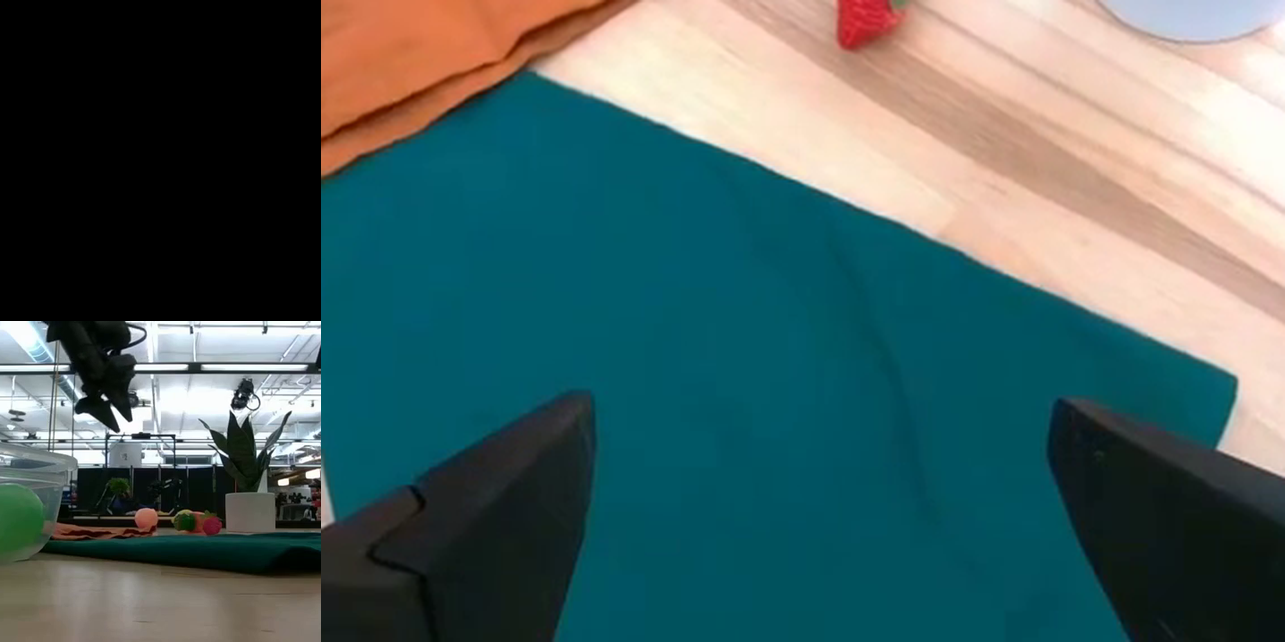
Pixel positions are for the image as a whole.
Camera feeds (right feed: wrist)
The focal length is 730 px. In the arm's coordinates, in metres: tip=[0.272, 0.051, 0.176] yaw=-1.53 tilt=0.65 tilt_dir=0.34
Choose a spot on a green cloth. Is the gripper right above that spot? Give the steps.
Green cloth: at (775, 408)
Going straight down, the gripper lands at: (877, 467)
Gap right in the picture: about -0.039 m
Gap up in the picture: about 0.023 m
Picture right, in the arm's axes = (cos(yaw), sin(yaw)) = (cos(-1.53), sin(-1.53)) = (0.041, -0.999)
Picture up, in the arm's axes = (-sin(yaw), cos(yaw)) = (0.999, 0.041)
Move = gap right * picture right + gap up * picture up = -0.039 * (0.041, -0.999) + 0.023 * (0.999, 0.041) = (0.021, 0.040) m
Goal = tip + move = (0.272, 0.051) + (0.021, 0.040) = (0.293, 0.091) m
Distance to move = sqrt(0.021^2 + 0.040^2) = 0.045 m
Lined up (within 0.02 m)? 0.045 >= 0.02, so no
